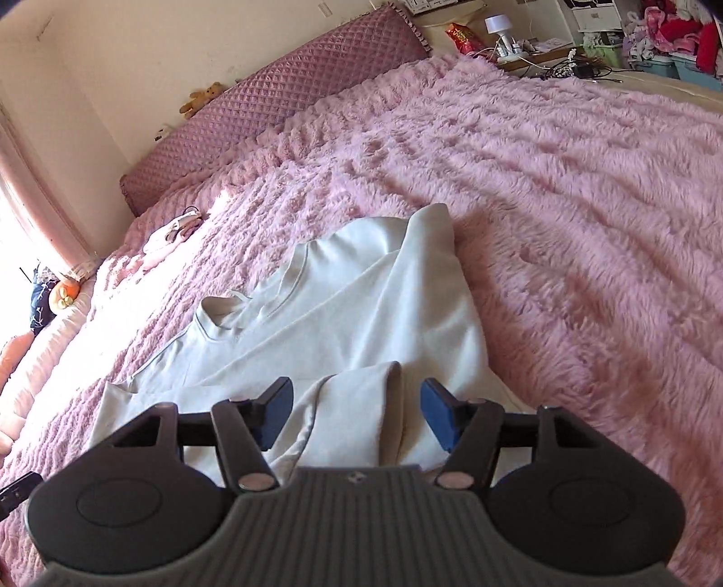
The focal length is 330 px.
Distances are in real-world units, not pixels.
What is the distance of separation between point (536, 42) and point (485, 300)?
150.4 centimetres

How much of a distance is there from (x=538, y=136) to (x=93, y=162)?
235.8 centimetres

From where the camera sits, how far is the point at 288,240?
52.4 centimetres

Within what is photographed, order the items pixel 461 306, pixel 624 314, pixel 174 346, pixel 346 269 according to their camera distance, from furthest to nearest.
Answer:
pixel 174 346 > pixel 346 269 > pixel 461 306 > pixel 624 314

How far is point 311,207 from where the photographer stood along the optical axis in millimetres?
595

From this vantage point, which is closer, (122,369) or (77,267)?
(122,369)

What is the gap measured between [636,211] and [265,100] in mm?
1829

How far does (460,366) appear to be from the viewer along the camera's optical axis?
7.19 inches

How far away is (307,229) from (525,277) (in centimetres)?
35.1

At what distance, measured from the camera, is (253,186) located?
1220mm

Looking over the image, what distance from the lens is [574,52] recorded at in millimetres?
727

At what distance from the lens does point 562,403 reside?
0.137 m

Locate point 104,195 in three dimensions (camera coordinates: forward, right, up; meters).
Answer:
(1.587, -1.568, 0.671)

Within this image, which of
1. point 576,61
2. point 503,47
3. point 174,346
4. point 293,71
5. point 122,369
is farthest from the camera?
point 293,71

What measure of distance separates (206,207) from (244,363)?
1326 mm

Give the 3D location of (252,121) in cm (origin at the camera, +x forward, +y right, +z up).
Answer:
(158.3, -56.2, 98.8)

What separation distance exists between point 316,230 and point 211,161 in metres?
1.592

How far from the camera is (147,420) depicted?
0.247 feet

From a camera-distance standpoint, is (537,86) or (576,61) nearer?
(537,86)

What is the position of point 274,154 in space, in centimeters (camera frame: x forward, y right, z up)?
(129.8, -34.7, 63.0)

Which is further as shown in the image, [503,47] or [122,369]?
[503,47]

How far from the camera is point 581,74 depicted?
69.6 cm

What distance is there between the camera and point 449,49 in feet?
4.338
